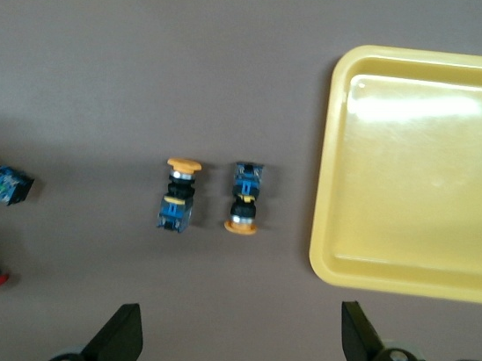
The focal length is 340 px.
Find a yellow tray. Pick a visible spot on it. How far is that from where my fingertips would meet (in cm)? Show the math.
Where the fingertips would meet: at (241, 308), depth ≈ 16.4 cm
Yellow tray: at (429, 209), depth ≈ 39.7 cm
Ahead = object depth − fingertip depth = 39.7 − 16.4 = 23.3 cm
Right of the fingertips ≈ 20.5 cm
Down from the fingertips ≈ -3.1 cm
Distance = √(ahead² + right² + down²) = √(23.3² + 20.5² + (-3.1)²) = 31.2 cm
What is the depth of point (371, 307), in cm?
41.7
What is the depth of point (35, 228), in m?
0.430
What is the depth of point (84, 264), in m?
0.433
